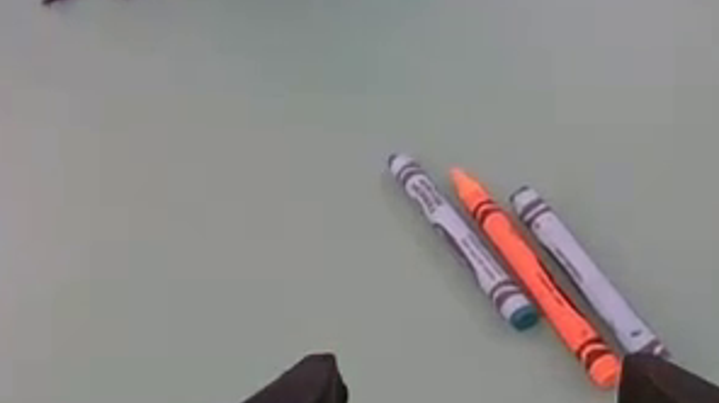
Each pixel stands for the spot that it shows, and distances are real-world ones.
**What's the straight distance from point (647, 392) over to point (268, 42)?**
Roughly 28.6 centimetres.

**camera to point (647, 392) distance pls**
Roughly 9.2 centimetres.

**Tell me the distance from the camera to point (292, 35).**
Roughly 35.0 centimetres.

